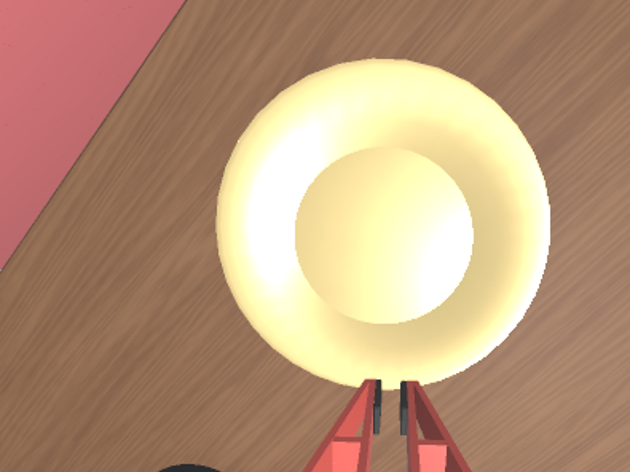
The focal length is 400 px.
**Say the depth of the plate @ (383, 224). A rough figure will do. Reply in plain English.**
The estimated depth of the plate @ (383, 224) from the camera is 24 cm.

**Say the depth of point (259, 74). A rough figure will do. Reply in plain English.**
The estimated depth of point (259, 74) from the camera is 25 cm.

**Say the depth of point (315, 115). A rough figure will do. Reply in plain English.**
The estimated depth of point (315, 115) from the camera is 23 cm.

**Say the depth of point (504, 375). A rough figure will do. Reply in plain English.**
The estimated depth of point (504, 375) from the camera is 25 cm.

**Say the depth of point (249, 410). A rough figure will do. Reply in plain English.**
The estimated depth of point (249, 410) from the camera is 29 cm.

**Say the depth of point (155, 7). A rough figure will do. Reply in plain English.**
The estimated depth of point (155, 7) from the camera is 86 cm.

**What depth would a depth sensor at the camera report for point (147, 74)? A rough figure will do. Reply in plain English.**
The depth of point (147, 74) is 26 cm.

